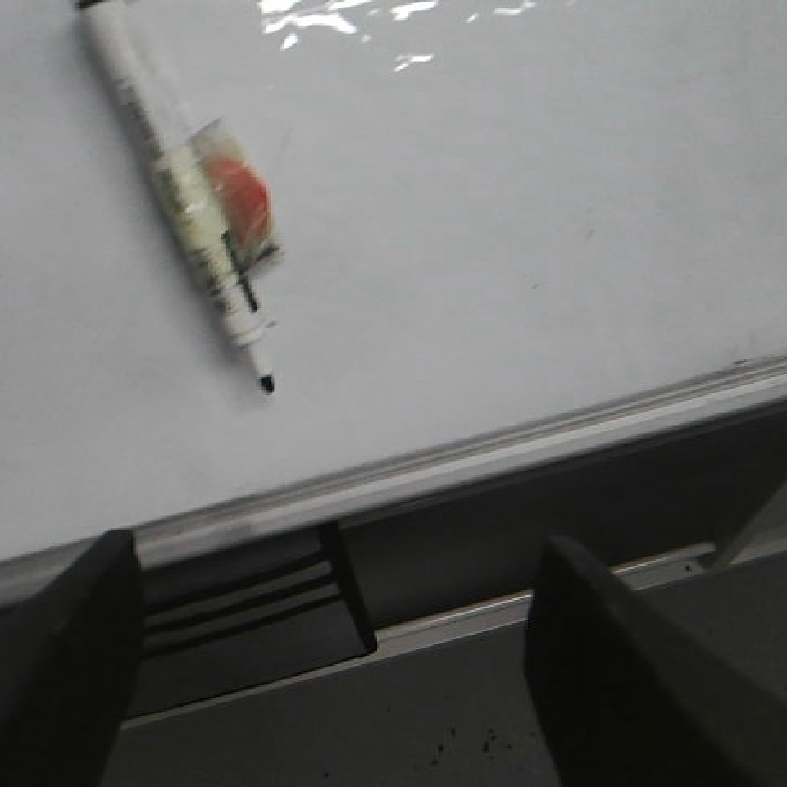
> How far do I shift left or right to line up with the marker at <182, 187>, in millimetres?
43 left
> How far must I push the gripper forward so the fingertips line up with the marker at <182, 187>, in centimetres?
14.1
